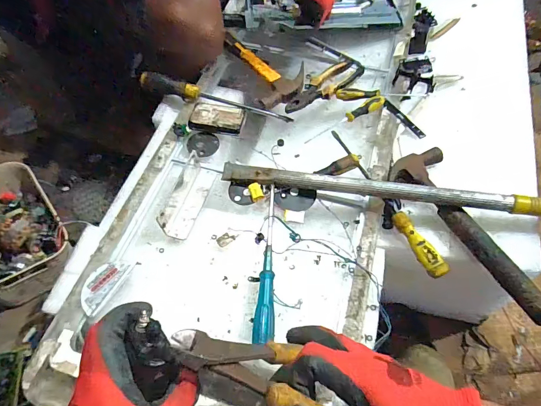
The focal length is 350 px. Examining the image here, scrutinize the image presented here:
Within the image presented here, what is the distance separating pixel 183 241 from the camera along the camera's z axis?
1.731 feet

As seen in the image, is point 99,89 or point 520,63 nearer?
point 520,63

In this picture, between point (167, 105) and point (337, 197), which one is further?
point (167, 105)

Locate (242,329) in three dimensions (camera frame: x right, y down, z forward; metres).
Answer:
(-0.037, 0.169, 0.459)

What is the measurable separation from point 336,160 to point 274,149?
0.372 feet

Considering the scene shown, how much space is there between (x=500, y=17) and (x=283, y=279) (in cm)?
75.0

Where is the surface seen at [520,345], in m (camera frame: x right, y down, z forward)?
(0.507, 0.290, 0.683)

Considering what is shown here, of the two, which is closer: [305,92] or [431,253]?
[431,253]

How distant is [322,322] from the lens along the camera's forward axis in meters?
0.46

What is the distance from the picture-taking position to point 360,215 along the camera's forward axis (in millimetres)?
543

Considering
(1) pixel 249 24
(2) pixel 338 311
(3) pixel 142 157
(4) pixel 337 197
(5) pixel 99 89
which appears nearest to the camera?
(2) pixel 338 311

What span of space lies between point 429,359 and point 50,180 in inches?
39.76

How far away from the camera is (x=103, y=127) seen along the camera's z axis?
97.3 centimetres

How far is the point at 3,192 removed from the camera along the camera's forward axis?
83.5 cm

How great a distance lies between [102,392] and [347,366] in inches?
6.78

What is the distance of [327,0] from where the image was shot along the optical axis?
2.240 feet

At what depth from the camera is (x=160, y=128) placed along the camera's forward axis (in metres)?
0.67

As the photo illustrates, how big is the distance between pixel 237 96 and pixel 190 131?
0.14 m

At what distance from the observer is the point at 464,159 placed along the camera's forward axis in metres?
0.60

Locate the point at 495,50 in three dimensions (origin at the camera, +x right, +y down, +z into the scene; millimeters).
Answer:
(466, -315, 707)

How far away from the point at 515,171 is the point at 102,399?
0.64 m

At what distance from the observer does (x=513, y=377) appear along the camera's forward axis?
2.137 ft

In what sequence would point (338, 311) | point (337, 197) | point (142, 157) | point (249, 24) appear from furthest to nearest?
point (249, 24) > point (142, 157) > point (337, 197) > point (338, 311)
